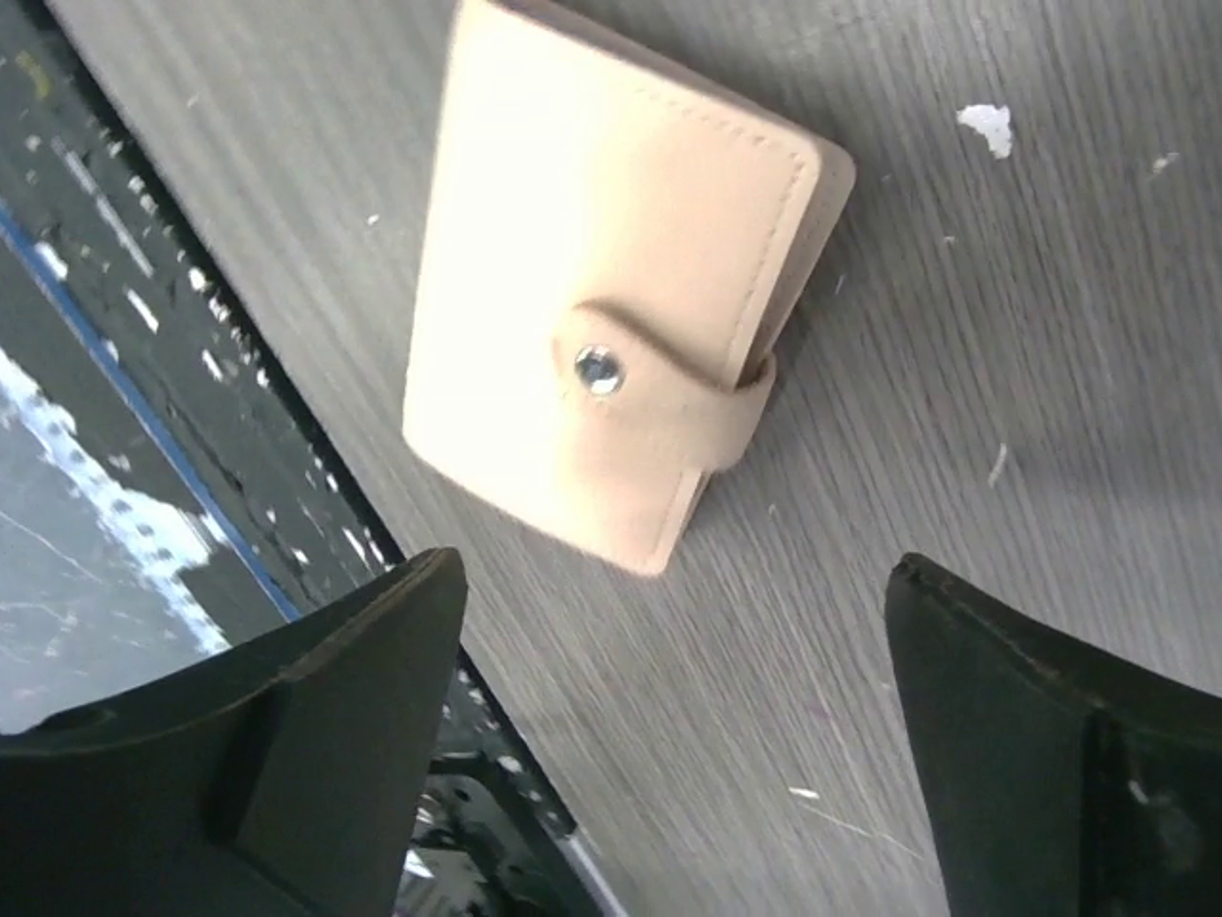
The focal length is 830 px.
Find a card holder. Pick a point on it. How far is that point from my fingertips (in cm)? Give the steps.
Where the fingertips would meet: pixel (668, 569), depth ≈ 14.9 cm
Card holder: pixel (636, 199), depth ≈ 14.1 cm
Forward = object depth − fingertip depth = 14.1 − 14.9 = -0.8 cm
Right of the fingertips ≈ -0.5 cm
Down from the fingertips ≈ -6.4 cm
Straight-line distance = √(forward² + right² + down²) = √((-0.8)² + (-0.5)² + (-6.4)²) = 6.5 cm
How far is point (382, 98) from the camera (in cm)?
17.6
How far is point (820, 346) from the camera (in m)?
0.168
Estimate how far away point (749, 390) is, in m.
0.158
